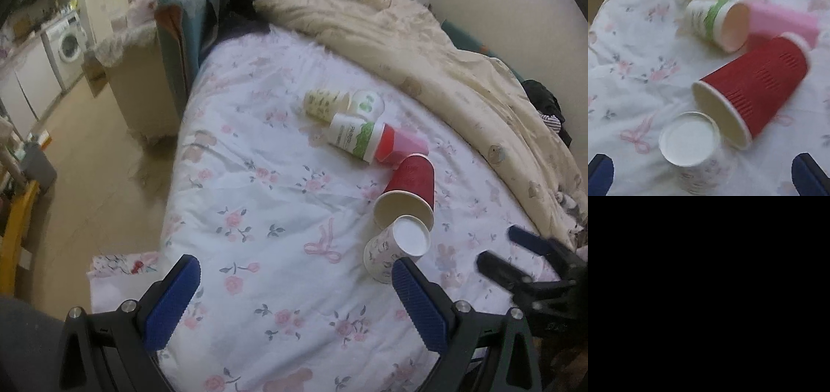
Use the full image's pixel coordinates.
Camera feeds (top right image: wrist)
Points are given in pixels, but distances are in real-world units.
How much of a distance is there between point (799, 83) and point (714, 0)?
17.4 centimetres

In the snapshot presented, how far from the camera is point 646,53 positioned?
1.170ft

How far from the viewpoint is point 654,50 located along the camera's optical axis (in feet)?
1.174

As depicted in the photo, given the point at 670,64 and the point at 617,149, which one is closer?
the point at 617,149

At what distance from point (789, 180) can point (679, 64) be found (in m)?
0.215

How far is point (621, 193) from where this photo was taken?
236 millimetres

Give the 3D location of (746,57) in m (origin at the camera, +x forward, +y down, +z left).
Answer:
(0.234, -0.042, -0.039)

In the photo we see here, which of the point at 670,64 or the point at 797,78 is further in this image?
the point at 670,64

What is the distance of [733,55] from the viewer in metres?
0.319

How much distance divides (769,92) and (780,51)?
0.052 m

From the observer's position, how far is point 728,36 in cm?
29.3

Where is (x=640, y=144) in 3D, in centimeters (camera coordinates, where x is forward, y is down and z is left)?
(27.0, 5.8, 8.3)

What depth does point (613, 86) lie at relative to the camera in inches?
12.98

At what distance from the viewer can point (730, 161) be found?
245 mm

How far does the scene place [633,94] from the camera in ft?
1.034

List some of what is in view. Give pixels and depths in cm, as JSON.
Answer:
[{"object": "pink cup", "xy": [786, 23], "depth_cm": 26.9}, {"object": "green-and-white cup", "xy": [715, 22], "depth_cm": 28.3}, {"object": "red ribbed cup", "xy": [753, 87], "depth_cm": 20.7}]

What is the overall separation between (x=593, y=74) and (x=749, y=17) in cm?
26.1

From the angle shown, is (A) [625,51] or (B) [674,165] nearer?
(B) [674,165]
